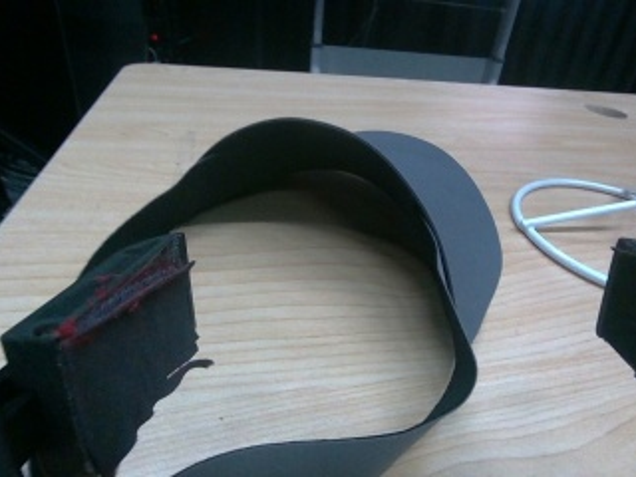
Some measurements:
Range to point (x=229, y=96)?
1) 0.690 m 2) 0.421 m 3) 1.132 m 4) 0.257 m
2
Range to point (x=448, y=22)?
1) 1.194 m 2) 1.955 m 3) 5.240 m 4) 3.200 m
2
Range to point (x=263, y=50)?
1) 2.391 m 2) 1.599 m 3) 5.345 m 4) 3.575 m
2
